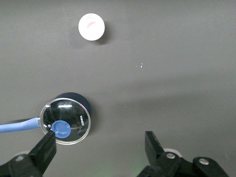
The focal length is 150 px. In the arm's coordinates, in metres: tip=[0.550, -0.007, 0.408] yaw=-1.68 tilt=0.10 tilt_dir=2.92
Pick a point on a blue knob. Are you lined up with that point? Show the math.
Blue knob: pixel (62, 128)
Going straight down, the gripper lands at: (108, 79)
Error right in the picture ~ -0.143 m
Error up in the picture ~ -0.127 m
Picture right, in the arm's axes = (cos(yaw), sin(yaw)) = (cos(-1.68), sin(-1.68)) = (-0.109, -0.994)
Picture up, in the arm's axes = (-sin(yaw), cos(yaw)) = (0.994, -0.109)
Move = error right * picture right + error up * picture up = -0.143 * (-0.109, -0.994) + (-0.127) * (0.994, -0.109) = (-0.111, 0.156) m
Target = tip + move = (0.550, -0.007) + (-0.111, 0.156) = (0.439, 0.149) m
Distance to move = sqrt((-0.111)**2 + 0.156**2) = 0.191 m
Lined up (within 0.02 m)? 0.191 >= 0.02, so no
